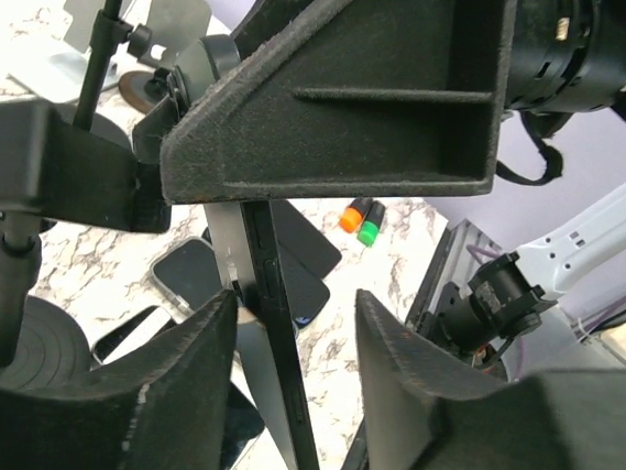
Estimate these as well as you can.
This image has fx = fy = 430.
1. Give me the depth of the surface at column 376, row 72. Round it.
The surface at column 376, row 72 sits about 10 centimetres away.
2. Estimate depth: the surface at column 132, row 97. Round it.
54 centimetres from the camera.
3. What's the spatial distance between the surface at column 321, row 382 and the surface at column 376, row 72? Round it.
I'd say 38 centimetres.
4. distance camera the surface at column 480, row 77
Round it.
The camera is 11 centimetres from the surface at column 480, row 77.
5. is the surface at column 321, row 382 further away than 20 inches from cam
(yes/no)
no
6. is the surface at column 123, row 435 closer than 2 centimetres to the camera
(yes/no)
no
